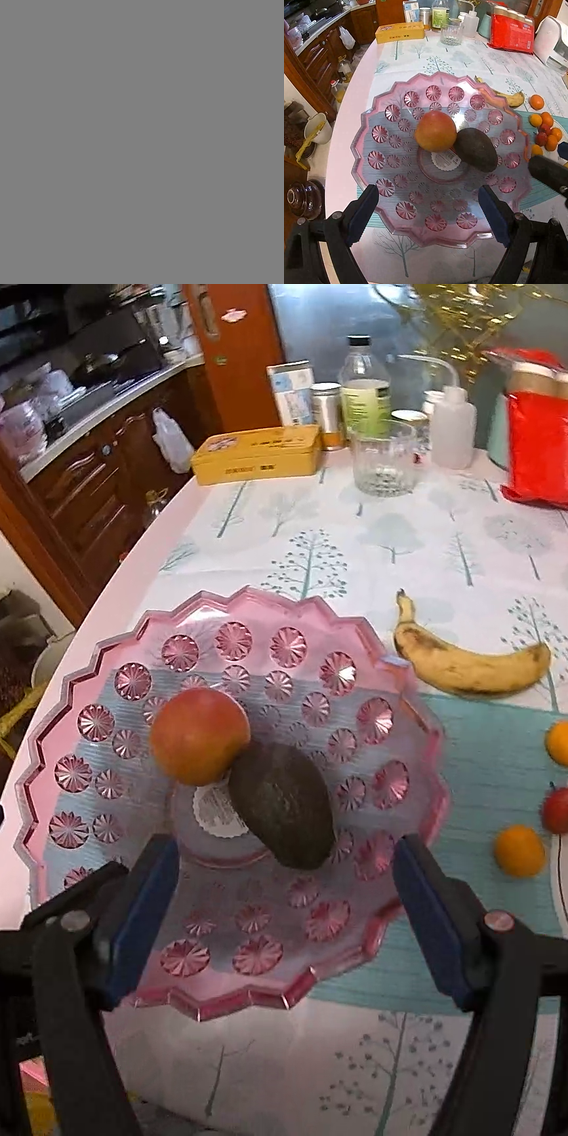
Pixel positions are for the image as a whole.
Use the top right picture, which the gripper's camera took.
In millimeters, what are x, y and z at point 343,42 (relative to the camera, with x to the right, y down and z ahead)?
(-945, -1165, 1102)

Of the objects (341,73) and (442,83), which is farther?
(341,73)

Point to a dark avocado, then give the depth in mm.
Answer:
[476,149], 196 mm

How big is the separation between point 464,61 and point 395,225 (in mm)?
441

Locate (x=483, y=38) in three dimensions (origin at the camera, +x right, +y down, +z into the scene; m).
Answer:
(0.261, -0.477, 0.476)

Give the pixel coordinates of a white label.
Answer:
(443, 160)

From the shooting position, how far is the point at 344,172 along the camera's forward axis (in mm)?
233

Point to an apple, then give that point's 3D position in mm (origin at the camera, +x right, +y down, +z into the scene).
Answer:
(436, 131), at (14, -14, 194)

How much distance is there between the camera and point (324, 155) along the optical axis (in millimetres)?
1004

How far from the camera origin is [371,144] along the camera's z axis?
0.663 feet

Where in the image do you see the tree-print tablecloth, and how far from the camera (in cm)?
(501,65), 38.4 cm

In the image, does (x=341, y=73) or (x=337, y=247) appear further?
(x=341, y=73)

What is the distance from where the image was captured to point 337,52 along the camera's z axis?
1.092 meters

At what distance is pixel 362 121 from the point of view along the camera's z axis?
197 millimetres

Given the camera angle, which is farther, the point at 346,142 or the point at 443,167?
the point at 346,142

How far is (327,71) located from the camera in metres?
0.998

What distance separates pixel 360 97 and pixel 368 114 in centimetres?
14.0

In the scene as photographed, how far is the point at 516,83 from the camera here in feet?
1.144

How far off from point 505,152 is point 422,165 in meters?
0.146

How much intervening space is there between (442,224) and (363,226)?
0.120 m

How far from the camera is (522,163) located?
185 mm

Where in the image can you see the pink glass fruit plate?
(364, 140)
